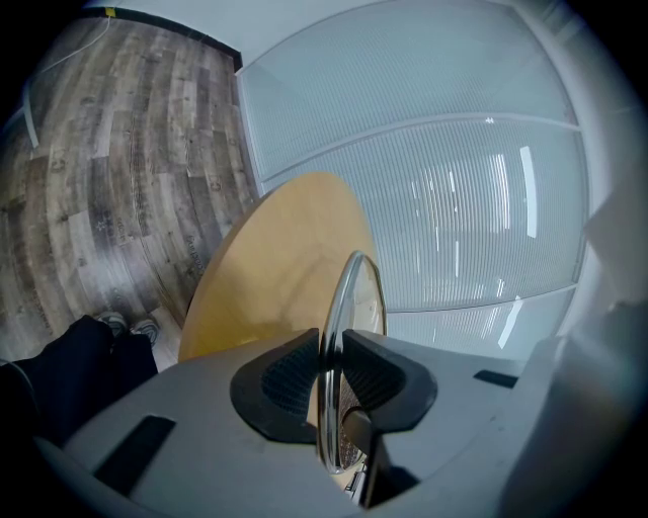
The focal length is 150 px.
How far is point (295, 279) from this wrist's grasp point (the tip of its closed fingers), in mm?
76

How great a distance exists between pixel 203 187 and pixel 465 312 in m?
1.66

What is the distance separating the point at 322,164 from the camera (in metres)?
0.79

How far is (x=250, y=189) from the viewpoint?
91.7 centimetres

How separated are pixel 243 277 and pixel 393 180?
82.7 cm

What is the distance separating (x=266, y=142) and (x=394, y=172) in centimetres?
83.8

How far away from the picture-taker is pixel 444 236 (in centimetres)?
68.2

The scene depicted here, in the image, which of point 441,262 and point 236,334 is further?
point 441,262

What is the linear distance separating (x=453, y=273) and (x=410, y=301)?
0.30 meters

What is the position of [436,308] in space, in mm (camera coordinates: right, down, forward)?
(686, 310, 806)

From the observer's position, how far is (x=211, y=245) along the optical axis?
66.1cm

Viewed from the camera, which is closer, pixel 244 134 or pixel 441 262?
pixel 441 262

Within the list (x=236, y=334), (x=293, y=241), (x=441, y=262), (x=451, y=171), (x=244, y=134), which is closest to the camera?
(x=236, y=334)

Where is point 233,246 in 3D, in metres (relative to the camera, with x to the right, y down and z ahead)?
(-0.069, -0.009, 0.101)

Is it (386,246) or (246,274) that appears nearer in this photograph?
(246,274)

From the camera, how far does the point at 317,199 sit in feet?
0.76

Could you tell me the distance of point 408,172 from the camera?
0.66 m

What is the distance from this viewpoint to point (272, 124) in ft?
2.56

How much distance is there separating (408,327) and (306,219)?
3.460ft

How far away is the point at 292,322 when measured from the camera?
0.500 feet

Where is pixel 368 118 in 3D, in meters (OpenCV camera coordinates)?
(0.215, -0.733, 0.618)

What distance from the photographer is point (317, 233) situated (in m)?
0.22

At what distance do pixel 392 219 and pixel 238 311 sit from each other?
2.690 ft

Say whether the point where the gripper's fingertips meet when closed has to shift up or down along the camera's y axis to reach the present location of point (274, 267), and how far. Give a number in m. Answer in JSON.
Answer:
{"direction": "up", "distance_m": 0.045}

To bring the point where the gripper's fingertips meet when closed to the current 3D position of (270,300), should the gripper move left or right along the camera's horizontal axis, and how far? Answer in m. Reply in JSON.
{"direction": "left", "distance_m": 0.058}

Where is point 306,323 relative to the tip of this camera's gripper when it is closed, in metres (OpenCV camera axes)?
(-0.033, 0.024, 0.063)

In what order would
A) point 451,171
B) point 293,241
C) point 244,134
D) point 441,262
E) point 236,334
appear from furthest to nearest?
point 244,134 > point 441,262 > point 451,171 > point 293,241 > point 236,334
